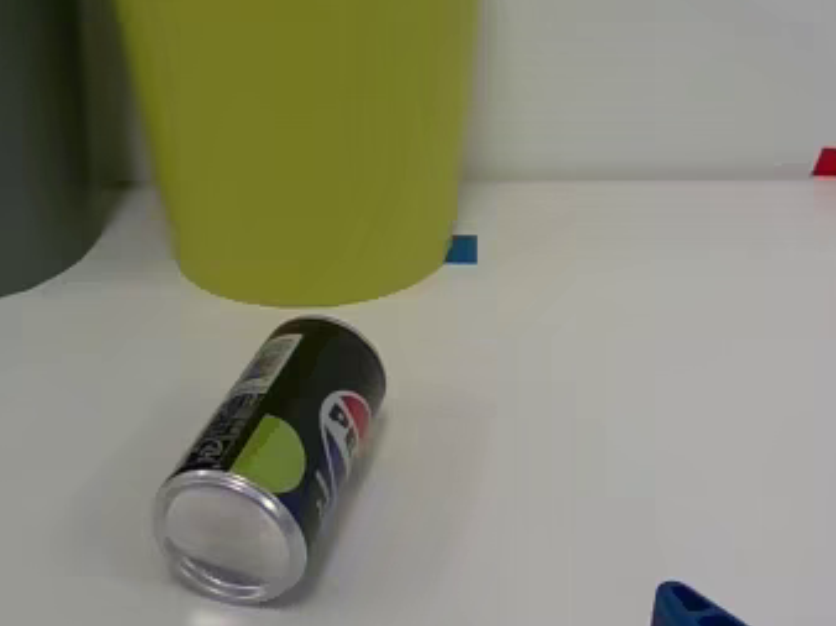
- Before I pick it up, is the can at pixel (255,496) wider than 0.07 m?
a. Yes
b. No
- b
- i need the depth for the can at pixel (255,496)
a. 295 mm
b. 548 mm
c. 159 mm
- a
